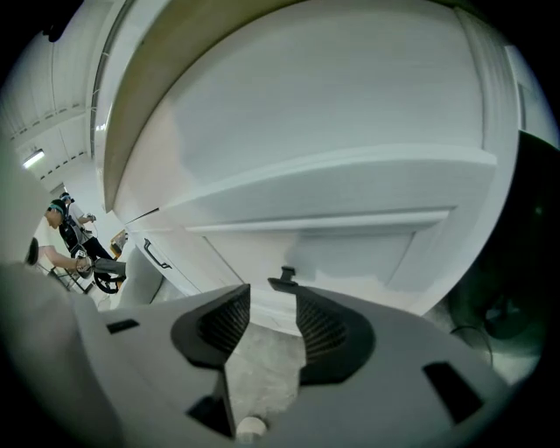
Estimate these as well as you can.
[INFO] pixel (355, 275) distance to camera (inches): 3.9
[INFO] measured depth of pixel (242, 186) (inches): 3.1
[INFO] pixel (159, 281) to pixel (355, 275) dist (inches): 67.5
[INFO] depth of pixel (159, 281) (inches): 41.8
[INFO] range to pixel (370, 248) (inches): 3.0
